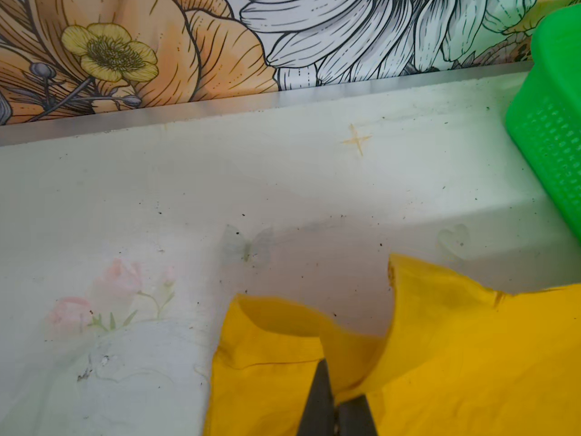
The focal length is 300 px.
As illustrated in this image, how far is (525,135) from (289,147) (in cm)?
24.9

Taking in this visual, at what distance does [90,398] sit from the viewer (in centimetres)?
23.4

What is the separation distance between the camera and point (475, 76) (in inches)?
13.94

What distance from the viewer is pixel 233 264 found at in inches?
10.35

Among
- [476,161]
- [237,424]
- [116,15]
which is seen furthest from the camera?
[476,161]

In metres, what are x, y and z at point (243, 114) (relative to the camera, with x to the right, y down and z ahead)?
(-0.044, -0.096, 0.308)

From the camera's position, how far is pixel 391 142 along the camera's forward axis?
30.5 cm

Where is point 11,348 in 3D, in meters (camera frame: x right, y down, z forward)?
(-0.184, 0.082, 0.243)

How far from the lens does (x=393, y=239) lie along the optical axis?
273 millimetres

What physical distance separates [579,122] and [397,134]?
0.16m

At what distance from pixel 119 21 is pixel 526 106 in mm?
369

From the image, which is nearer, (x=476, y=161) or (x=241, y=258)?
(x=241, y=258)

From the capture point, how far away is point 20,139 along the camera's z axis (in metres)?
0.30

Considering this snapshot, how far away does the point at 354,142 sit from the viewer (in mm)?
304

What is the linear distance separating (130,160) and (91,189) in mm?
36

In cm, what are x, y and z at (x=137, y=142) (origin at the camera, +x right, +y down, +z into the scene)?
(-13.3, -6.4, 29.4)

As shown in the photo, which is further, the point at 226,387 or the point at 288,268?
the point at 288,268

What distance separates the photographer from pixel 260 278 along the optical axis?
0.853ft

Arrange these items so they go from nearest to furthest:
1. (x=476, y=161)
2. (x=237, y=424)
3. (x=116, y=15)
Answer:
1. (x=237, y=424)
2. (x=116, y=15)
3. (x=476, y=161)

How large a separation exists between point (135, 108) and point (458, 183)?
1.097 ft

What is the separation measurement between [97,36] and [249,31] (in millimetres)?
115

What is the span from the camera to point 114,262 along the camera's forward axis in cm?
26.1
